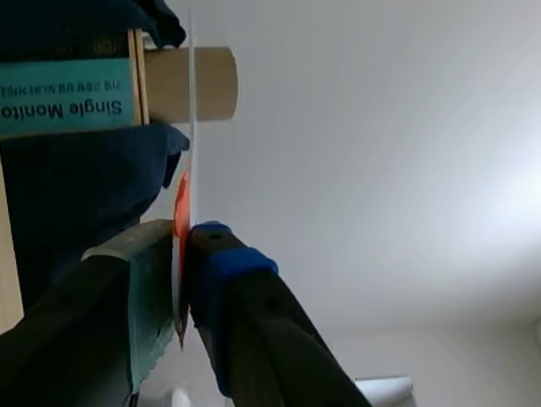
The z-distance from the camera to the surface at (364, 190) is 147 cm.
From the viewpoint of this photo, the surface at (147, 69) is 53 cm away.
Of the two, the surface at (530, 150) and the surface at (417, 47), the farther is the surface at (530, 150).
The vector from the surface at (530, 150) to the surface at (417, 47) has a length of 51 cm.
The surface at (295, 181) lies at roughly 141 cm from the camera.
Ranking the surface at (505, 61) and the surface at (381, 302) by depth, the farther comes out as the surface at (381, 302).
